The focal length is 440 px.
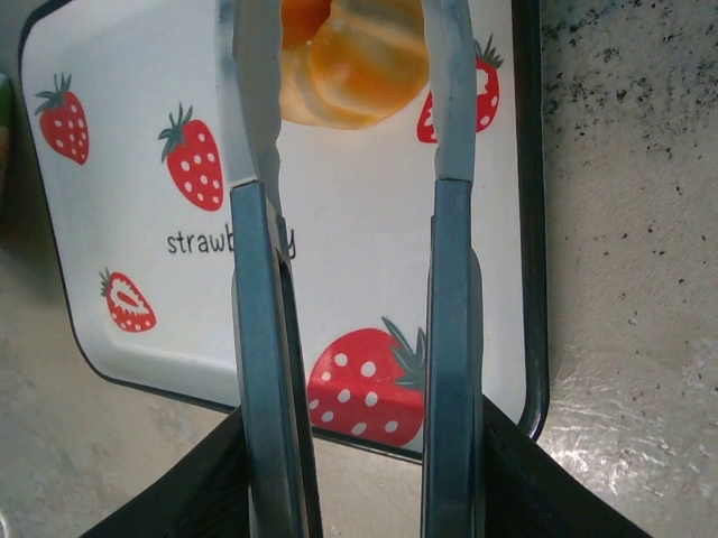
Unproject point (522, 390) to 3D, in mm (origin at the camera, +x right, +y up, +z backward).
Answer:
(68, -52, -183)

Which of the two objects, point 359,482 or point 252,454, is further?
point 359,482

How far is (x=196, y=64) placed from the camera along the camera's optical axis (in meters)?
0.243

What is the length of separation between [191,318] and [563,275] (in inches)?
8.99

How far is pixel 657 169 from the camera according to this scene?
0.147 m

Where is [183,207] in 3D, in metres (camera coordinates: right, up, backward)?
(-0.109, 0.036, -0.273)

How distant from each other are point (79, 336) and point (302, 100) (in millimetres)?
300

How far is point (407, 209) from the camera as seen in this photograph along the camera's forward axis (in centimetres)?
19.4

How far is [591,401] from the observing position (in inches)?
6.81

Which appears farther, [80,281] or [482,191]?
[80,281]

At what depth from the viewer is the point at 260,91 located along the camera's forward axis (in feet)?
0.300

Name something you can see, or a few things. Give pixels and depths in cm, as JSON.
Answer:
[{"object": "roll", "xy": [359, 50], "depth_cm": 14.8}]

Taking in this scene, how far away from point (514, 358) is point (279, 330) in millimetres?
131

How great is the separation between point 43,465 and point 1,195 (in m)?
0.305

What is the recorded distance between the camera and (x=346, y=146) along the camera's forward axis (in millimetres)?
204

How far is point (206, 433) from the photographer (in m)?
0.313

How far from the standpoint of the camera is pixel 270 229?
8.4cm

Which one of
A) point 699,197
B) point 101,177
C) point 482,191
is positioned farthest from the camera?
point 101,177
